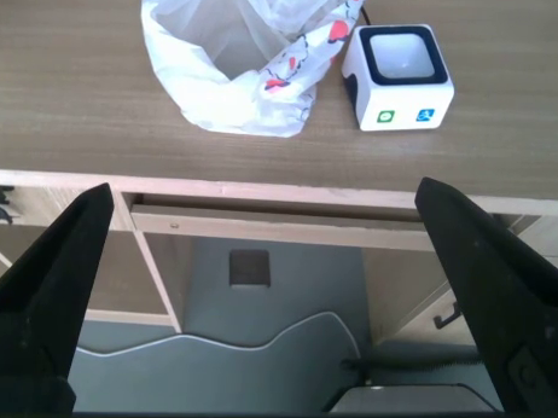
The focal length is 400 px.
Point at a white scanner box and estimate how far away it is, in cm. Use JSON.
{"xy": [399, 83], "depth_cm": 41.6}
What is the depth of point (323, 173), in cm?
42.2
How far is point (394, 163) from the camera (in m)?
0.431
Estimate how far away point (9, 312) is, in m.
0.081
